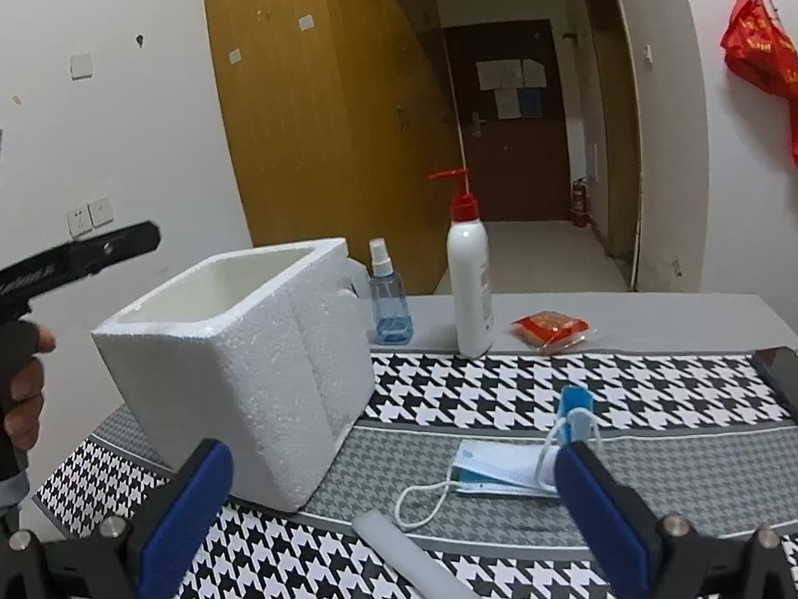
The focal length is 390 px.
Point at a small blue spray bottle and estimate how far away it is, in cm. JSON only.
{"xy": [389, 306], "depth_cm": 46.4}
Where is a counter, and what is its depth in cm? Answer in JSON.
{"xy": [646, 312], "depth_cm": 43.7}
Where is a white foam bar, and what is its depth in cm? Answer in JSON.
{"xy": [418, 566], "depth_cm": 21.2}
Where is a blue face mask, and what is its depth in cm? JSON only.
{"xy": [494, 471], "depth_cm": 26.5}
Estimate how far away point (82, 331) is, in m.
0.918
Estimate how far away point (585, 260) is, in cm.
259.4
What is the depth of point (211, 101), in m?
1.331
